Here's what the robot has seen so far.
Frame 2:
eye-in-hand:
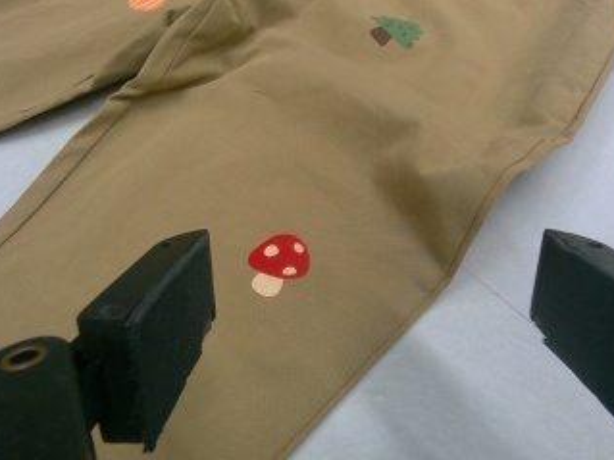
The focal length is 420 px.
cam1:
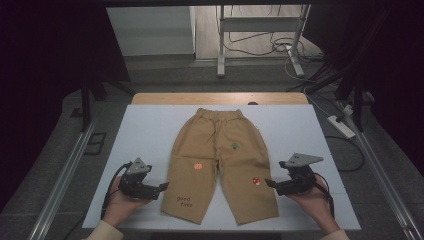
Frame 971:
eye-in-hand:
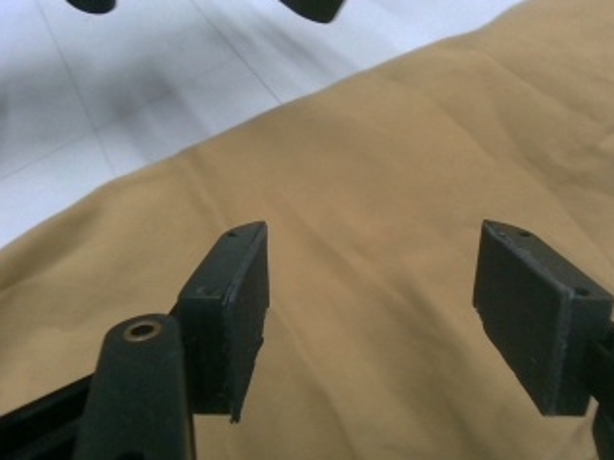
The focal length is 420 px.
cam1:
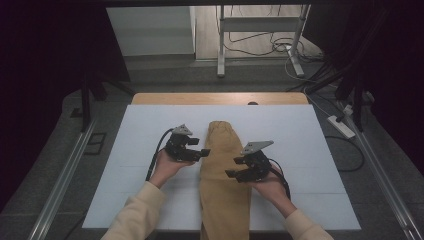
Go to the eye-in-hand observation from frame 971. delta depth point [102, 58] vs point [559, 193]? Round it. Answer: About 0.12 m.
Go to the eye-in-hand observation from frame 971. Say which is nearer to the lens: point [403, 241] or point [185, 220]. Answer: Point [403, 241].
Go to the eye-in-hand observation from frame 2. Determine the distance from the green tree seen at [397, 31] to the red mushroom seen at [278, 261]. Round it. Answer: About 0.15 m.
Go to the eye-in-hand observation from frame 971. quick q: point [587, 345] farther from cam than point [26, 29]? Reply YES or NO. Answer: NO.
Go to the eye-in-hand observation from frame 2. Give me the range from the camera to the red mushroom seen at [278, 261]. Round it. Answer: About 0.16 m.
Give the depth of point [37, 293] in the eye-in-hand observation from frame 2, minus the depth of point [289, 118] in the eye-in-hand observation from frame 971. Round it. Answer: -0.04 m.
